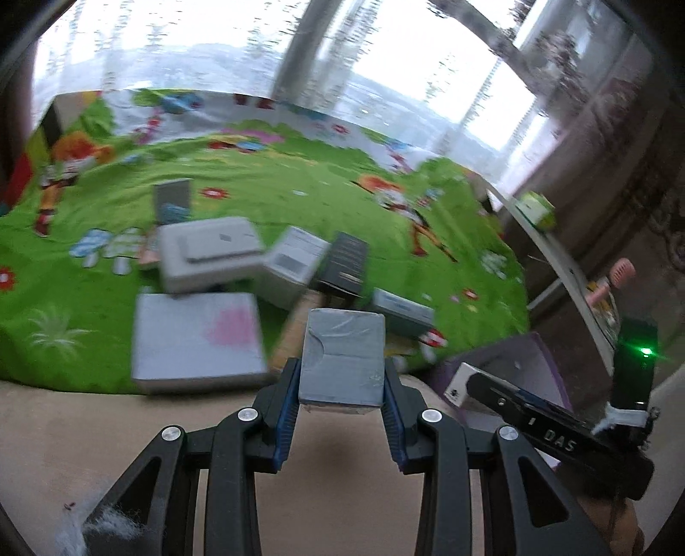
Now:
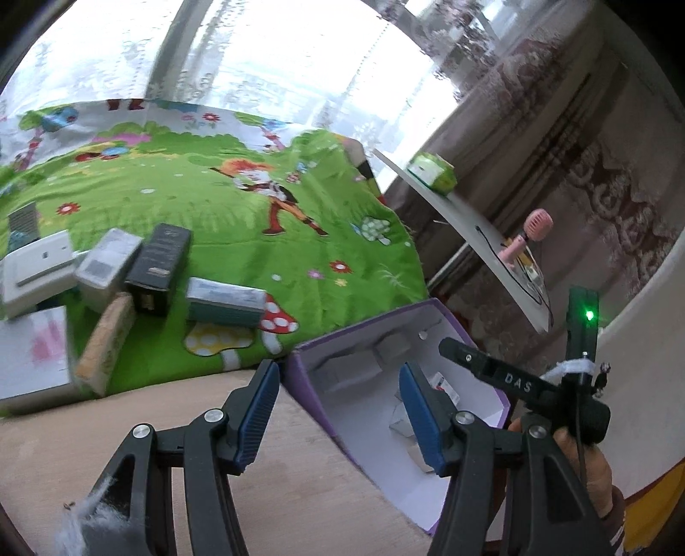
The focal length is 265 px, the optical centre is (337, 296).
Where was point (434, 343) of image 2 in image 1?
[529, 374]
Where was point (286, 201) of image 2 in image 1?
[422, 225]
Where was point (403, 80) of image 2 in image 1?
[512, 115]
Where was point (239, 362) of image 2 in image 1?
[407, 368]
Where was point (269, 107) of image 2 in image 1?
[392, 128]
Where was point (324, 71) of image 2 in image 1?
[443, 99]
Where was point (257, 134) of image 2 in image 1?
[384, 153]
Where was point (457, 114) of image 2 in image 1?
[556, 153]
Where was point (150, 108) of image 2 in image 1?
[280, 110]
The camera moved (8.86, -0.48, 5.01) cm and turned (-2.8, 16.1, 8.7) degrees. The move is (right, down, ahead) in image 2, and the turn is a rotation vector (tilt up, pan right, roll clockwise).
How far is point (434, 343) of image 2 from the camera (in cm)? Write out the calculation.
In image 1: (529, 374)
Lens distortion: too large to triangulate
Depth ≈ 45.7 cm
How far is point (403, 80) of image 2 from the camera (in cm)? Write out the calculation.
In image 1: (512, 115)
Lens distortion: too large to triangulate
Depth ≈ 61.5 cm
